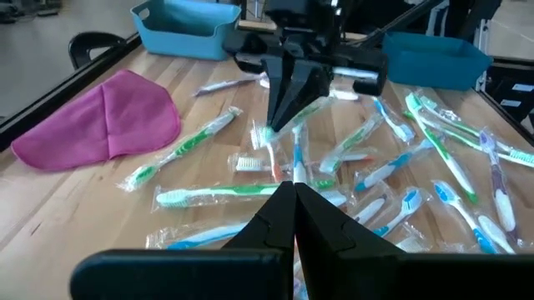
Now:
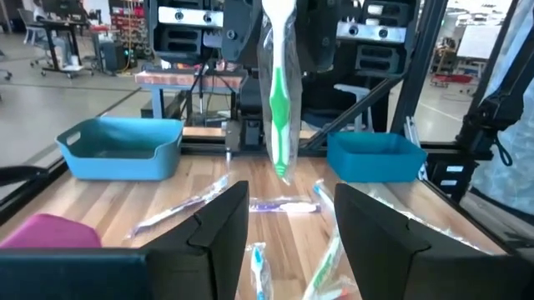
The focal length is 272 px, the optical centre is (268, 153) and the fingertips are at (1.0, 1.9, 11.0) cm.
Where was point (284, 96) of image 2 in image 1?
out of view
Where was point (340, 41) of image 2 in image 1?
out of view
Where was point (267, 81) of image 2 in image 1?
out of view
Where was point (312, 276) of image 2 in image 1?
[343, 140]
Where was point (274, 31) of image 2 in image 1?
out of view
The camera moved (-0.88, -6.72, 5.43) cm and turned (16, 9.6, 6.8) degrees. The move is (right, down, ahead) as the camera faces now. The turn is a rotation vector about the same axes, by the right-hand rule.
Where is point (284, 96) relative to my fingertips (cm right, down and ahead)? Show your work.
Match in image 1: out of view, so can't triangulate
Depth by eye ≈ 15.0 cm
Right of the camera = (x − centre x) × depth ÷ focal length = (284 − 268) × 15.0 ÷ 272 = 0.9 cm
Down from the camera = (y − centre y) × depth ÷ focal length = (96 − 153) × 15.0 ÷ 272 = -3.1 cm
Offset = (right, down, depth) − fingertips = (0.9, -3.1, 15.0) − (1.0, 1.9, 11.0) = (-0.1, -5.0, 4.0) cm
Would the fingertips close on that exact spot? no
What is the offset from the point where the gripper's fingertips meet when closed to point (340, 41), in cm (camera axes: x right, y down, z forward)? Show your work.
Match in image 1: out of view, so can't triangulate
Depth by eye ≈ 19.3 cm
Right of the camera = (x − centre x) × depth ÷ focal length = (340 − 268) × 19.3 ÷ 272 = 5.1 cm
Down from the camera = (y − centre y) × depth ÷ focal length = (41 − 153) × 19.3 ÷ 272 = -7.9 cm
Offset = (right, down, depth) − fingertips = (5.1, -7.9, 19.3) − (1.0, 1.9, 11.0) = (4.1, -9.8, 8.3) cm
Would the fingertips close on that exact spot? no
